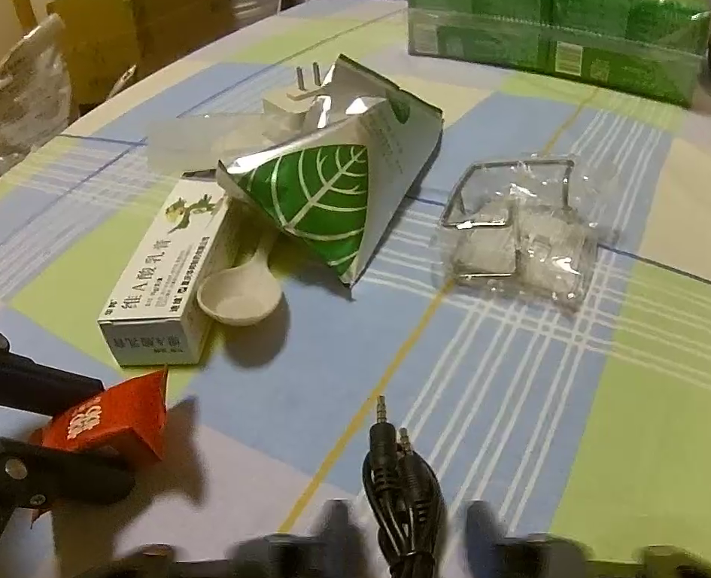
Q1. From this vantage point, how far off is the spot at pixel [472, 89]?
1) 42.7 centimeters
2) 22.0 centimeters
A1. 1) 42.7 centimeters

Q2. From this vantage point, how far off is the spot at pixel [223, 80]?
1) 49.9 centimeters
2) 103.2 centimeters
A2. 1) 49.9 centimeters

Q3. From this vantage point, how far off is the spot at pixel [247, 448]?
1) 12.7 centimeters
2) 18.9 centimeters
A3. 2) 18.9 centimeters

